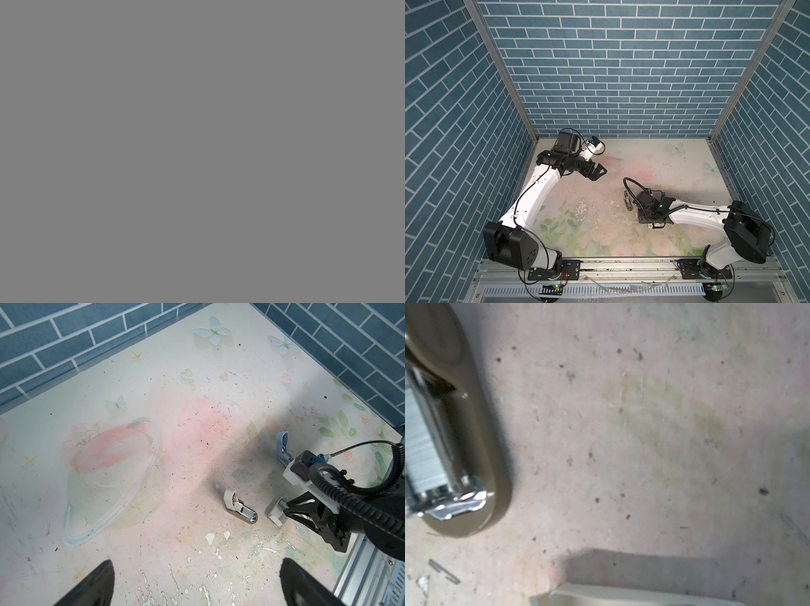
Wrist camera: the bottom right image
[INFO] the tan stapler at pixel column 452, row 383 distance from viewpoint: 11 centimetres
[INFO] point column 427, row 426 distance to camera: 10 centimetres
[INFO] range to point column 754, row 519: 10 centimetres
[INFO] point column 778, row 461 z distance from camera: 10 centimetres
